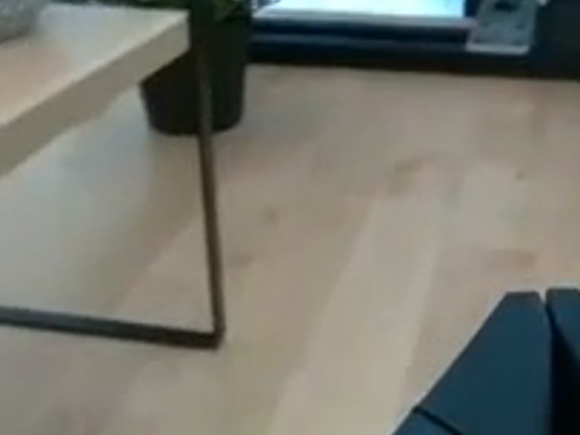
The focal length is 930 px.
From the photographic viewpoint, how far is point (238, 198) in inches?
21.63

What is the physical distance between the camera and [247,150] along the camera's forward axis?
0.616 meters

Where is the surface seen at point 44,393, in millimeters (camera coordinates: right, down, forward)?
(-95, 69, 394)

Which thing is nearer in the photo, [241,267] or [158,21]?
[158,21]

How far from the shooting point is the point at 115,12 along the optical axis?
350 millimetres

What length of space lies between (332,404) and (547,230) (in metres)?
0.184

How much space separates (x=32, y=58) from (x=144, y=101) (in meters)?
0.351

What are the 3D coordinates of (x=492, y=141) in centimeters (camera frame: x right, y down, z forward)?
(13.6, -5.0, 60.5)

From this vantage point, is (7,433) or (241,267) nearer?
(7,433)

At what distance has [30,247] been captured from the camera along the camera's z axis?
1.678 feet

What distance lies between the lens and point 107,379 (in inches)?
15.78

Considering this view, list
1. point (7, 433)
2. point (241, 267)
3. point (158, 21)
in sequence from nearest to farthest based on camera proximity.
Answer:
1. point (158, 21)
2. point (7, 433)
3. point (241, 267)

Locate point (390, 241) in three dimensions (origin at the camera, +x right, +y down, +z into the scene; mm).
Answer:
(54, 13, 491)

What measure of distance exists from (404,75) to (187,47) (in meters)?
0.415

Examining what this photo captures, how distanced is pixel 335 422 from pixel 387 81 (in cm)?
41.1

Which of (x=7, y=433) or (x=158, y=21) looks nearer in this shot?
(x=158, y=21)

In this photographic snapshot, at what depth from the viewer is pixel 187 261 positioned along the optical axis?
48.5cm

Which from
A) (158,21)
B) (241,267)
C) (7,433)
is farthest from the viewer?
(241,267)

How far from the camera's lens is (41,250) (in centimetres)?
50.7

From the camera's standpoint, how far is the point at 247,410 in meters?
0.375

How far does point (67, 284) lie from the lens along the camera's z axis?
472 millimetres

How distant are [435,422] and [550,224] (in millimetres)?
447

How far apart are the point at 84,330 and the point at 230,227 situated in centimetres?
11.4
